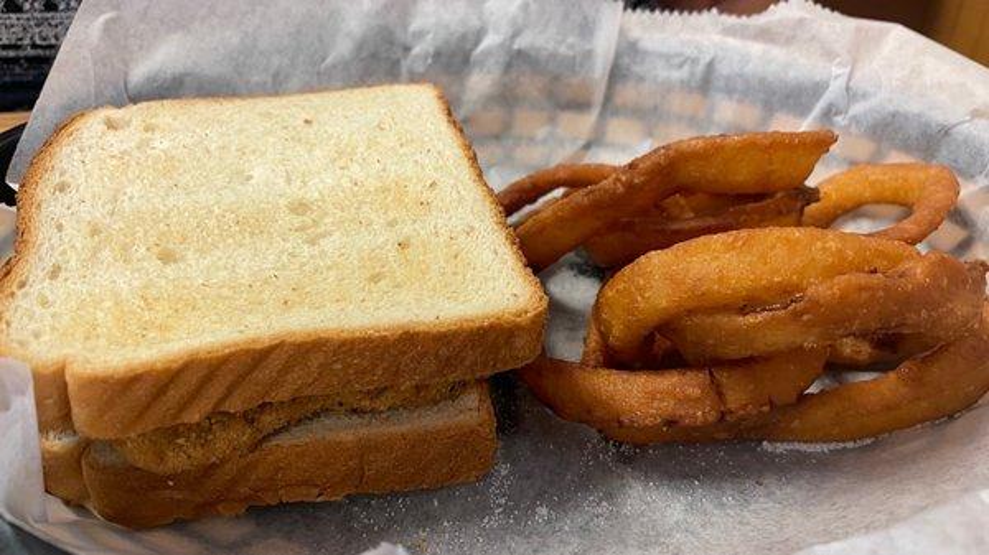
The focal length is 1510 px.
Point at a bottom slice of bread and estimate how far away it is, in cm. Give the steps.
Pixel: (307, 465)
Endpoints: (89, 501), (492, 432)
Size in the image = sqrt((492 - 89)^2 + (501 - 432)^2) = 409 px
Physical size ≈ 10.0 cm
Depth = focal length * physical size / size in the image = 1510 * 10.0 / 409 = 36.9 cm
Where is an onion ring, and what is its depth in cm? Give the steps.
Pixel: (729, 277)
Endpoints: (597, 310), (907, 244)
Size in the image = sqrt((907 - 597)^2 + (310 - 244)^2) = 317 px
Physical size ≈ 7.7 cm
Depth = focal length * physical size / size in the image = 1510 * 7.7 / 317 = 36.7 cm
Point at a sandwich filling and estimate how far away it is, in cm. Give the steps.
Pixel: (261, 425)
Endpoints: (126, 458), (465, 382)
Size in the image = sqrt((465 - 126)^2 + (458 - 382)^2) = 347 px
Physical size ≈ 8.2 cm
Depth = focal length * physical size / size in the image = 1510 * 8.2 / 347 = 35.7 cm
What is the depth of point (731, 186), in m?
0.404
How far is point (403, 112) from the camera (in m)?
0.446
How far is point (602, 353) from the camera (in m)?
0.391
